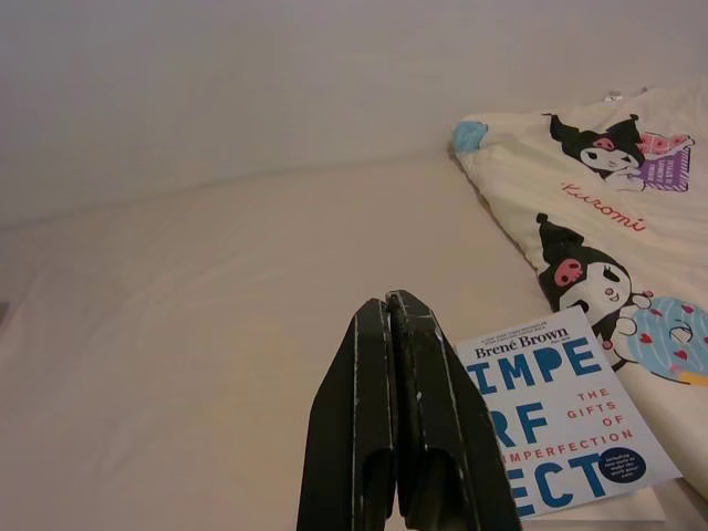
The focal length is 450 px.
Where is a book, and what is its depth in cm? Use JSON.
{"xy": [576, 441], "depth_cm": 39.2}
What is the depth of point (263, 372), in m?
0.525
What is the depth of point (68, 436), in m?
0.508
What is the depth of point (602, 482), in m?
0.358
